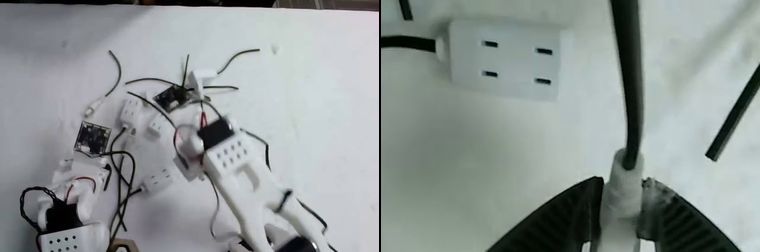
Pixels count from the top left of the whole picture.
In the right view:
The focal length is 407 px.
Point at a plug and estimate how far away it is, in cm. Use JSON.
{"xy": [615, 233], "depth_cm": 12.4}
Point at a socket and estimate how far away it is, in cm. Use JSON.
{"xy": [507, 58], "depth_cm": 18.1}
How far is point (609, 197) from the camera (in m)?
0.12
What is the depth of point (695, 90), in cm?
18.6
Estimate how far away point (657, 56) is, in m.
0.18
